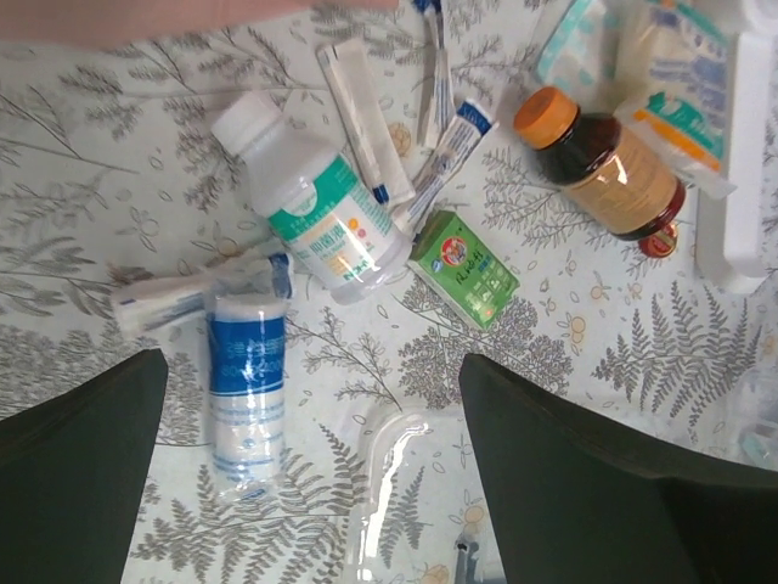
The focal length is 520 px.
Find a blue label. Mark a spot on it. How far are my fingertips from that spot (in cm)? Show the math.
Where the fingertips would meet: at (314, 363), depth ≈ 14.9 cm
Blue label: at (246, 343), depth ≈ 22.3 cm
Ahead = object depth - fingertip depth = 22.3 - 14.9 = 7.4 cm
Right of the fingertips ≈ -3.0 cm
Down from the fingertips ≈ 0.1 cm
Total distance = √(ahead² + right² + down²) = √(7.4² + (-3.0)² + 0.1²) = 8.0 cm
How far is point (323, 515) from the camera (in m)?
0.280
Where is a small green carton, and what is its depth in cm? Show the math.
Location: (454, 262)
Opposite edges: (423, 231), (501, 309)
Apparent span = √((501 - 423)² + (309 - 231)²) = 110 px
Real span ≈ 6.0 cm
Distance = focal length × real span / apparent span = 520 × 6.0 / 110 = 28.4 cm
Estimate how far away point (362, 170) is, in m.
0.266
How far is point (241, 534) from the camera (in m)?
0.267
